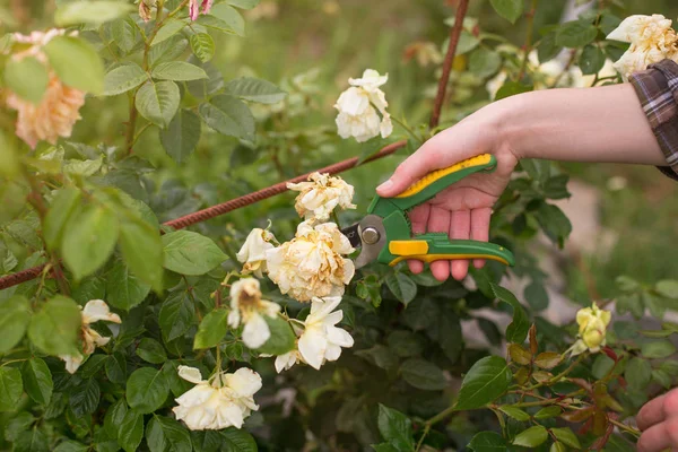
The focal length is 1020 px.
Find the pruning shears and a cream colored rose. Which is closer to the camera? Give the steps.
Pruning shears: at (398, 233), depth ≈ 108.1 cm
Cream colored rose: at (217, 399), depth ≈ 92.2 cm
Comparison: 92.2 < 108.1
Answer: cream colored rose
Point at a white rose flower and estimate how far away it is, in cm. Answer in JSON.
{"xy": [312, 262], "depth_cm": 92.5}
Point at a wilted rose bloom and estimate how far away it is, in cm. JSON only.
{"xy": [51, 102], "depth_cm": 81.0}
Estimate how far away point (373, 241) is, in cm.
107.7
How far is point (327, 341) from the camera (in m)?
0.933
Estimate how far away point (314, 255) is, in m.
0.927
